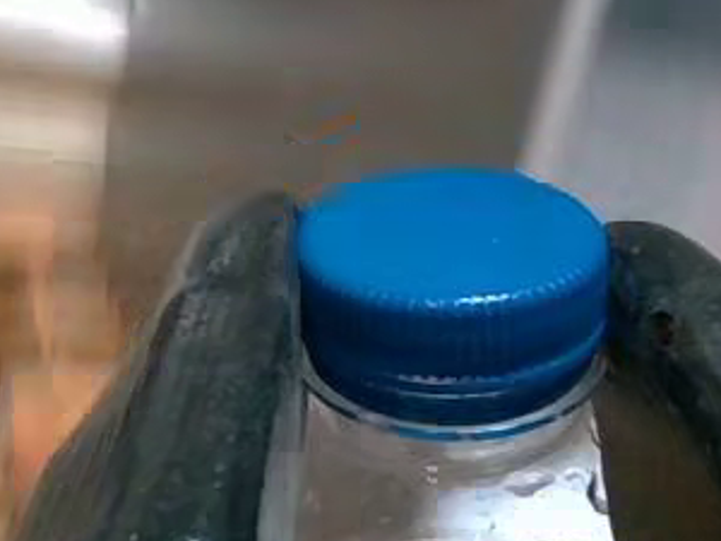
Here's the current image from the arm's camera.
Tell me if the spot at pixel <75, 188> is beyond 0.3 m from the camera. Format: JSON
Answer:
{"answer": true}
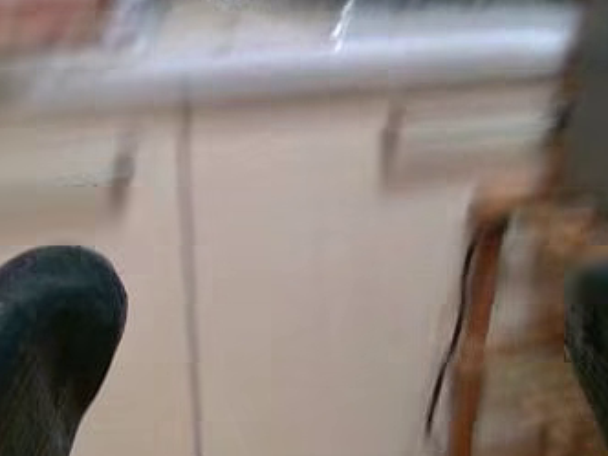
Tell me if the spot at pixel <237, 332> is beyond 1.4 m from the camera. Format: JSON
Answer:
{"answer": false}
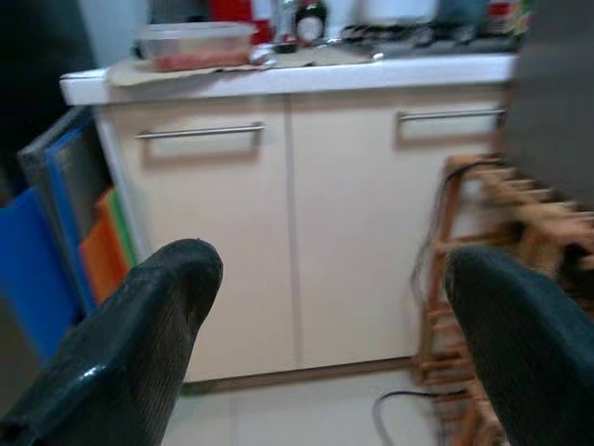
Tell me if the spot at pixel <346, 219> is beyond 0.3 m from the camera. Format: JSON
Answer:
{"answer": true}
